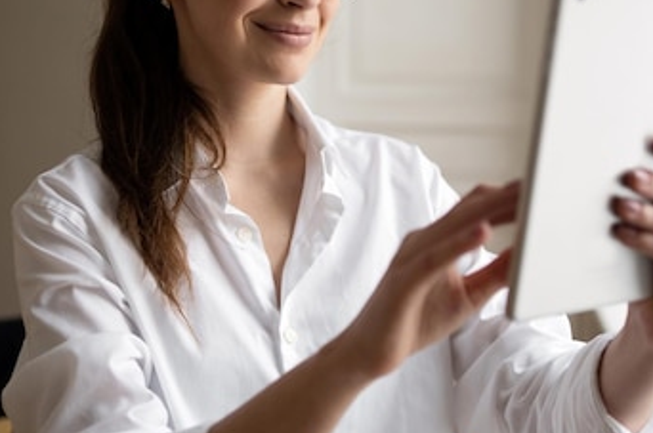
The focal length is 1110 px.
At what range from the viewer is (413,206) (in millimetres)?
1324

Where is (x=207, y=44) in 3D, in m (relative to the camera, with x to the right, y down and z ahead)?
(-0.13, -0.19, 1.24)

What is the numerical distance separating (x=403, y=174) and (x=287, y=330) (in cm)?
27

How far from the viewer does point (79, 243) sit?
114 cm

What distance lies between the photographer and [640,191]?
859 millimetres

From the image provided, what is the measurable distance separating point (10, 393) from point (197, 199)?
0.96 feet

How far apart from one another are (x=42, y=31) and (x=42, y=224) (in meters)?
2.91

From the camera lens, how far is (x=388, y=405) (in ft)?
4.00

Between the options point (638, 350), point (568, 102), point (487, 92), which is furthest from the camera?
point (487, 92)

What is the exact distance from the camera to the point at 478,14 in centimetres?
378

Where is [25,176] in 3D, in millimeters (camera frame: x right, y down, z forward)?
(-1089, -145, 4002)

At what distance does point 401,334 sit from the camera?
0.87m

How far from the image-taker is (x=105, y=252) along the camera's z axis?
1.16 m

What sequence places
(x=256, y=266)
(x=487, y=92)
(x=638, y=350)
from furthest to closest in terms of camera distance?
(x=487, y=92) > (x=256, y=266) > (x=638, y=350)

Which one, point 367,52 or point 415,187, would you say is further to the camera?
point 367,52

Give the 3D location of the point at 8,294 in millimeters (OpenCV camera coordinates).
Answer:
(-1171, 287, 4096)

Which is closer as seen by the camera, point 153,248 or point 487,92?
point 153,248

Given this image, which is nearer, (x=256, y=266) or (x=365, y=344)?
(x=365, y=344)

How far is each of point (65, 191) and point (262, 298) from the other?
240mm

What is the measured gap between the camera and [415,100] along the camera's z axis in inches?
151

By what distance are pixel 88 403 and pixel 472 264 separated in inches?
18.0

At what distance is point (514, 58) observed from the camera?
381 centimetres

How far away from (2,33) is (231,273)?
9.82ft
